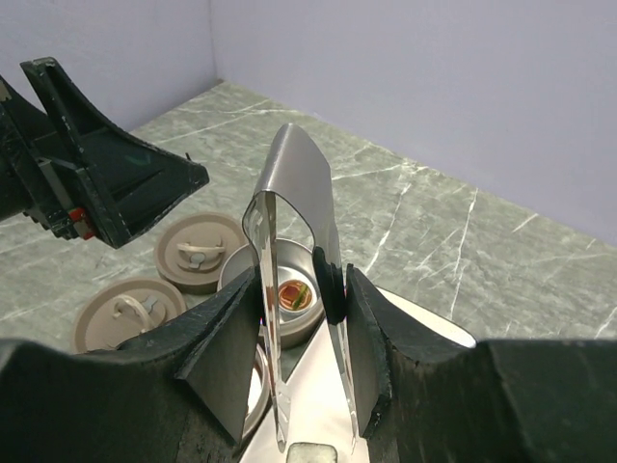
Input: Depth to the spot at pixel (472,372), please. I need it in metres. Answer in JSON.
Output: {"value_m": 0.035}
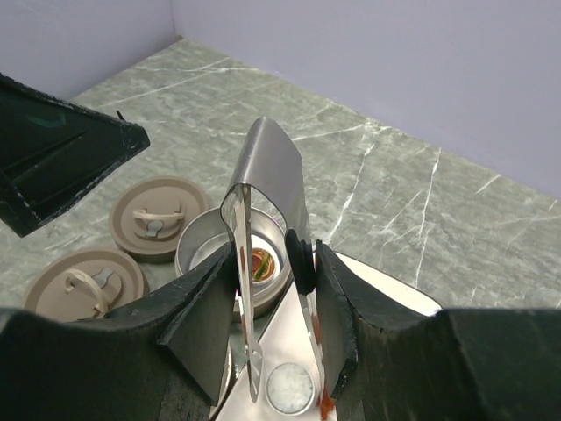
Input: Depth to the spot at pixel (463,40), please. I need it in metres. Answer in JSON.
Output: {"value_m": 0.439}
